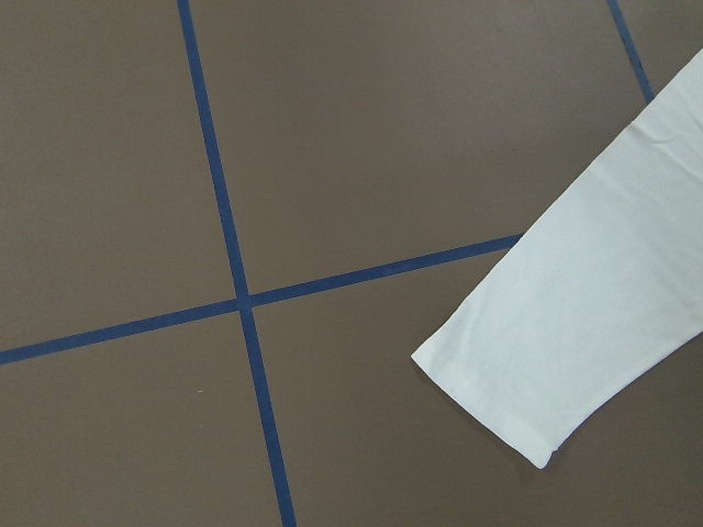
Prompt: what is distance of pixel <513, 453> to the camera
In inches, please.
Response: Its depth is about 16 inches.

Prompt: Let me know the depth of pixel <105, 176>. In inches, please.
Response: The depth is 17 inches.

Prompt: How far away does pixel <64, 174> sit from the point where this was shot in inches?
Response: It's 17 inches away.

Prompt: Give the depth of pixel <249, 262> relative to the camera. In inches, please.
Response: Maybe 16 inches.

